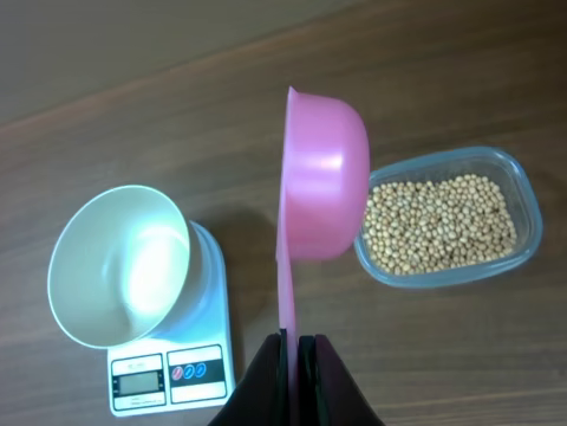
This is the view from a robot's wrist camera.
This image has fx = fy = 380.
How far is the spot at (311, 363) from where the picture was taken, in centimetres? Just the number.
8.1
How far does the spot at (275, 156) lie from the point of view of this shot, in centimetres? Just the number.
49.7
Now find how far the spot at (311, 363) is from the spot at (442, 241). In centimetres, please. Just the number.
31.0
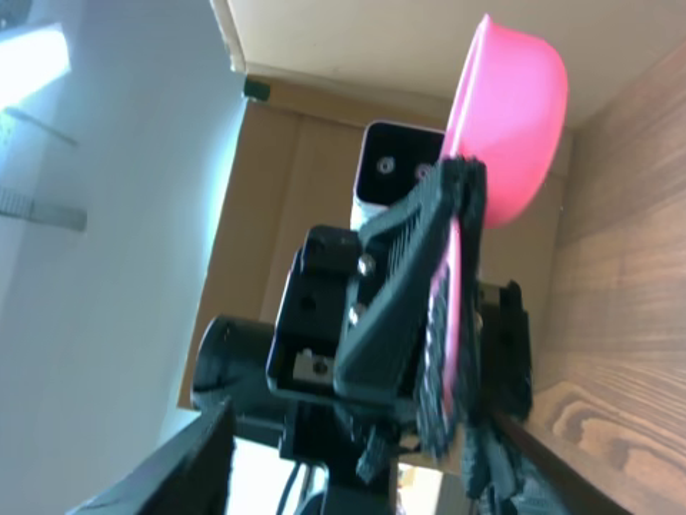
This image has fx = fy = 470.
How far is the spot at (115, 179) from where the picture was taken, in centimetres? Just the number.
242.8
How far does the spot at (47, 414) lie from the point of view of this shot, in centimetres? Just the number.
236.3
Now find how far the spot at (588, 392) is from the spot at (449, 243). In centimetres, please. Just the number.
76.9
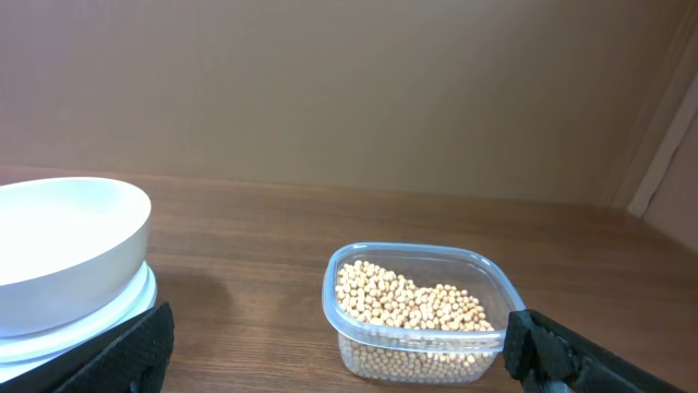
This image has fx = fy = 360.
How far is the spot at (57, 328) from where the picture was taken, in centimetres? Just the number.
25.7
How far does the spot at (492, 27) lie from the point of view of this shot, in centimetres? Just the number.
53.0
Now find how far the spot at (380, 183) is from the spot at (524, 347). In centimetres, please. Just the number.
55.2
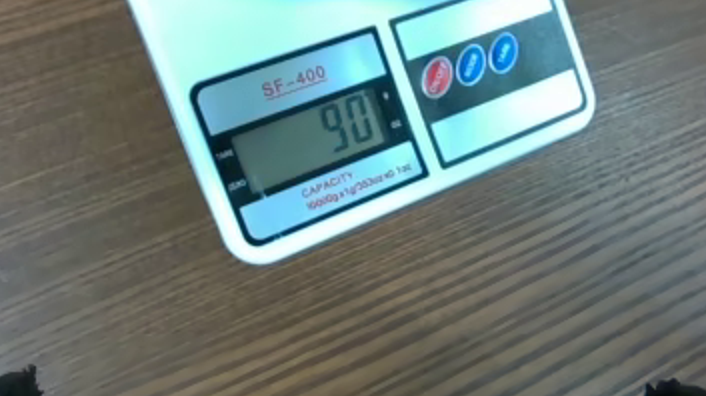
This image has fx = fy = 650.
How far is the spot at (165, 195) from where the picture was taken, in centimetres? Just the number.
22.0
How far does the spot at (313, 135) lie from the point of view of this shot, in centimetres? Just the number.
21.6
Now find how far the spot at (313, 135) is from the spot at (97, 117). In centimetres, please. Just the number.
7.2
